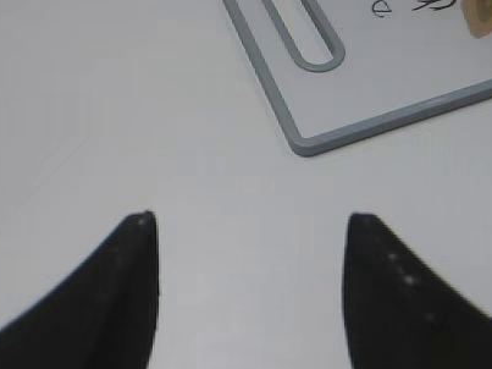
From the lens, the board at (394, 67) is about 42.0 centimeters away.
The side of the gripper that the board at (394, 67) is on is the right.
